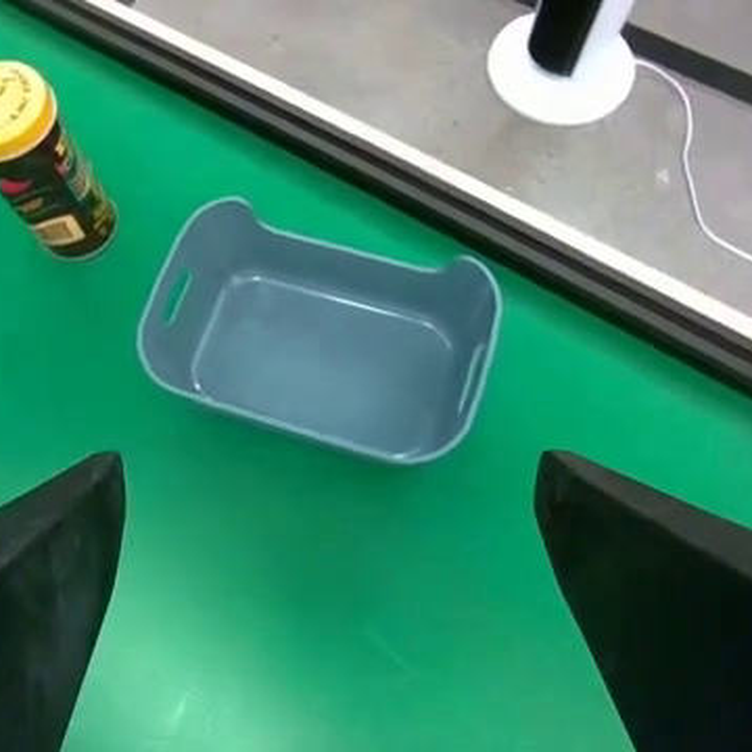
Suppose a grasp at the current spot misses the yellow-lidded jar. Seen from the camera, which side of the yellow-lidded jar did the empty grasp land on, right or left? right
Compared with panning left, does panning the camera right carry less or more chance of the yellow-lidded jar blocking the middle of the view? less
